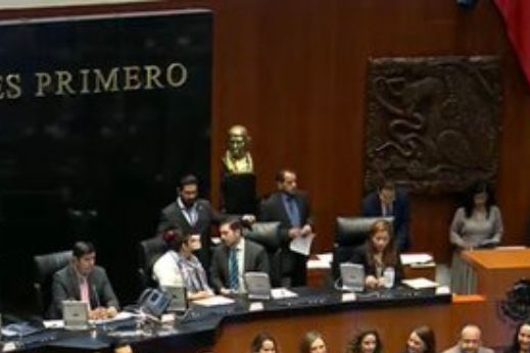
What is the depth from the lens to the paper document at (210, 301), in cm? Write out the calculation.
Edge pixels: (191, 303), (233, 299)
Actual span across the line of sight: about 28.5 cm
Span in pixels = sqrt((233 - 191)^2 + (303 - 299)^2) = 42 px
Focal length: about 1980 px
Depth = focal length * actual span / span in pixels = 1980 * 28.5 / 42 = 1343.6 cm
